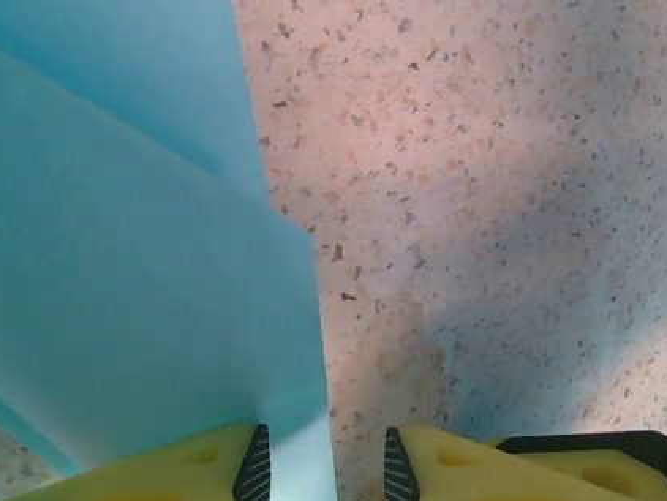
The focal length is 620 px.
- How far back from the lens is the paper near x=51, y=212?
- Roughly 9.3 cm
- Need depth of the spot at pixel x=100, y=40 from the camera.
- Roughly 9.6 cm
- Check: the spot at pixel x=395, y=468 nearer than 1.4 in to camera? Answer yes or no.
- No
